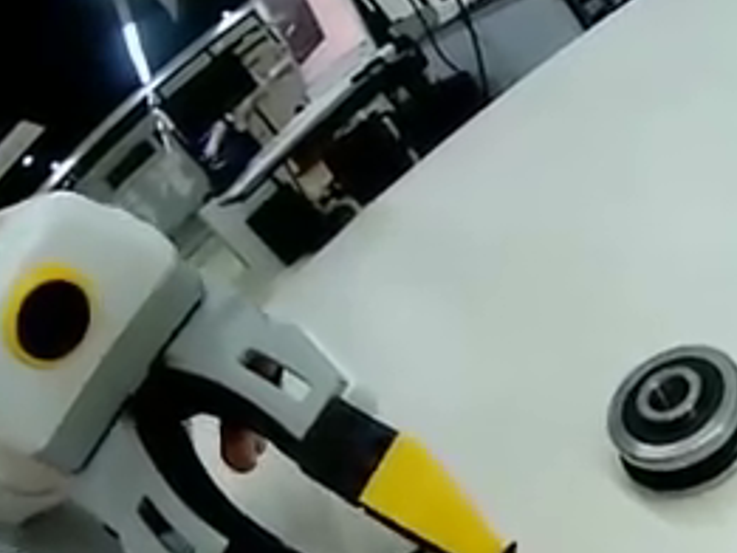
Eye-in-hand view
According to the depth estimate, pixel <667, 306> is 20.3 centimetres from the camera.
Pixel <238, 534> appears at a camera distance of 14.1 centimetres.
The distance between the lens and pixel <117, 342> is 16.1 centimetres.
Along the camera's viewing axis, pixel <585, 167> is 34.9 centimetres out.
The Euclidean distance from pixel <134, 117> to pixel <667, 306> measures 531.9 centimetres.
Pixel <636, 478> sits 14.6 centimetres from the camera.
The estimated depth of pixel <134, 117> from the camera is 484.3 centimetres.
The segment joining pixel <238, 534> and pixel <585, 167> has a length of 29.9 centimetres.
